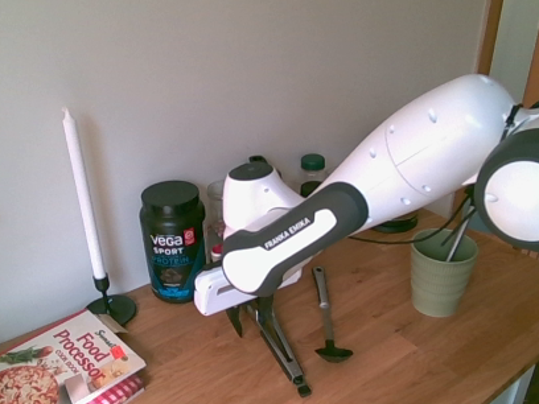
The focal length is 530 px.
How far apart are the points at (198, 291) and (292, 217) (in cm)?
30.7
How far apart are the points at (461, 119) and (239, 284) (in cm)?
36.1
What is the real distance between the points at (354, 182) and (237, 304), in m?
0.413
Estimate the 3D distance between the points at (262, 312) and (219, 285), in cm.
14.7
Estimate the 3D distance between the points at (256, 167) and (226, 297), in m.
0.236
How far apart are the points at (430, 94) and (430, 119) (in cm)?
3.5
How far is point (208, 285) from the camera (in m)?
0.862
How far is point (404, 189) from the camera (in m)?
0.572
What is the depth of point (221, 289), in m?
0.885
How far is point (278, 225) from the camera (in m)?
0.656
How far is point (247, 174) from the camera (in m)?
0.785
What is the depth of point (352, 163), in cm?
60.1
